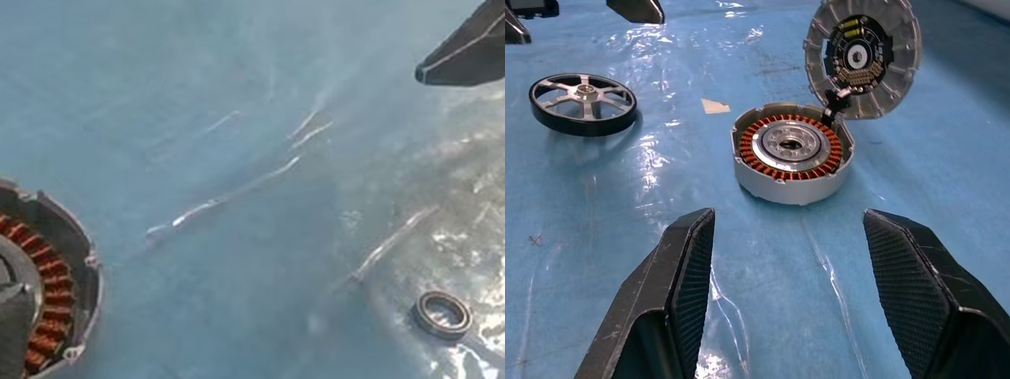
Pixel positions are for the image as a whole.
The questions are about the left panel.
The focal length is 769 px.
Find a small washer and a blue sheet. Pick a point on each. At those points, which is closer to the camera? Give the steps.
Small washer: pixel (439, 312), depth ≈ 27.5 cm
Blue sheet: pixel (228, 63), depth ≈ 38.7 cm
Comparison: 27.5 < 38.7
Closer: small washer
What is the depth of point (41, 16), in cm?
39.5
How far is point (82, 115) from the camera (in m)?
0.335
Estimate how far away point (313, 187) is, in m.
0.319
